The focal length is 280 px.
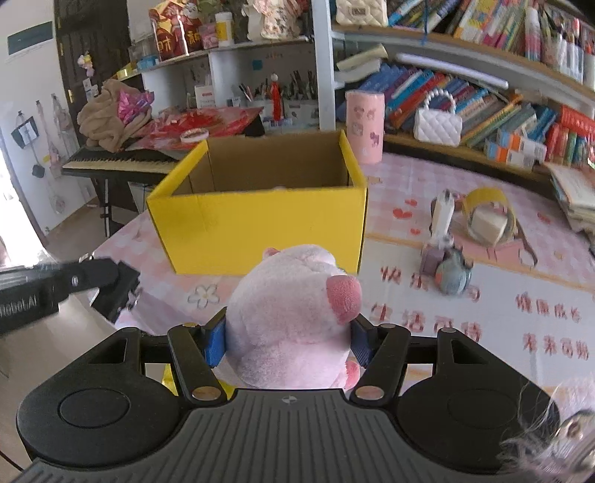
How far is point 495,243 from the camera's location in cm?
33.9

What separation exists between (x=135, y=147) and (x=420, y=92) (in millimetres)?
803

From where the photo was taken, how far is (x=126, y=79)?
952 mm

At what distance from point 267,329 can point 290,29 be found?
0.778 m

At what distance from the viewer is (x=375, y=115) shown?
1.699 ft

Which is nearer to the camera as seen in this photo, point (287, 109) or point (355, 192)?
point (355, 192)

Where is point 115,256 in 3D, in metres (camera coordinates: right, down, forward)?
(-0.282, 0.015, 0.393)

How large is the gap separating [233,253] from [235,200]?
0.073m

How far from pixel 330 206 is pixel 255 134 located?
23.91 inches

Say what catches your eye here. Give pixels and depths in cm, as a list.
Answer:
- small grey toy (454, 275): 27.3 cm
- pink cylinder (364, 126): 53.6 cm
- keyboard (119, 160): 76.5 cm
- pink plush pig (294, 316): 10.5 cm
- open yellow cardboard box (260, 230): 29.5 cm
- yellow tape roll (487, 219): 32.9 cm

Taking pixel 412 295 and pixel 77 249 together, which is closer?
pixel 412 295

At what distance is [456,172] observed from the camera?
0.557m

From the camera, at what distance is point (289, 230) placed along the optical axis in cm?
29.3

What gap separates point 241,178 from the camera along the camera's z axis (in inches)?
18.89

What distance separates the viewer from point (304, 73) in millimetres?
812

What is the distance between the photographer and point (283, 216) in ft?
0.924

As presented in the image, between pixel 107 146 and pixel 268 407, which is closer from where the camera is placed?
pixel 268 407

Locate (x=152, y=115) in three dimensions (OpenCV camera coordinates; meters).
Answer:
(-0.581, -0.564, 0.997)
